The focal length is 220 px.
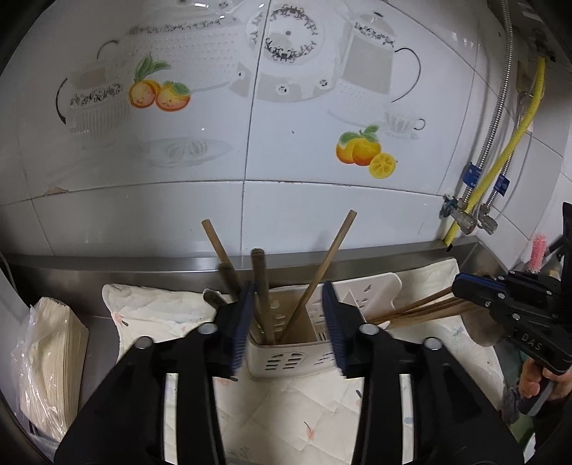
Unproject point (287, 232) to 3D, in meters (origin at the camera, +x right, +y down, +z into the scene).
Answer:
(0.000, 0.001, 0.294)

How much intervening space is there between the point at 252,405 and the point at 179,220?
25.7cm

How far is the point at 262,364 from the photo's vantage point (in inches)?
8.24

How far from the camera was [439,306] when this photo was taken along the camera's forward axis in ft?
0.630

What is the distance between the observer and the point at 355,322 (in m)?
0.086

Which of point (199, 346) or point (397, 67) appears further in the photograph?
point (397, 67)

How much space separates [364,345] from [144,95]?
0.815ft

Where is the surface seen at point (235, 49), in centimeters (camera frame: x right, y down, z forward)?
(-4.8, -16.5, 14.5)

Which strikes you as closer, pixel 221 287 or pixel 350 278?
pixel 221 287

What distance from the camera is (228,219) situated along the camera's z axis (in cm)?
25.8

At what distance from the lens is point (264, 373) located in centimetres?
23.6

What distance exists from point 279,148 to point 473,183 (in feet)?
1.142

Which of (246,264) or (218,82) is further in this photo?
(246,264)

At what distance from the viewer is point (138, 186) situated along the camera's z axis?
0.199 metres

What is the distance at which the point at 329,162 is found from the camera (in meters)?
0.245

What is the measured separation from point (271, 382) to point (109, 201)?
31.4cm

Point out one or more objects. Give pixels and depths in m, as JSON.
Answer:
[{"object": "steel counter ledge", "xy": [142, 264], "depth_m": 0.243}, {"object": "cream slotted utensil holder", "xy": [286, 352], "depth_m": 0.185}]

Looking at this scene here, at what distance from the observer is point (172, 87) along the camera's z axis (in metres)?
0.150
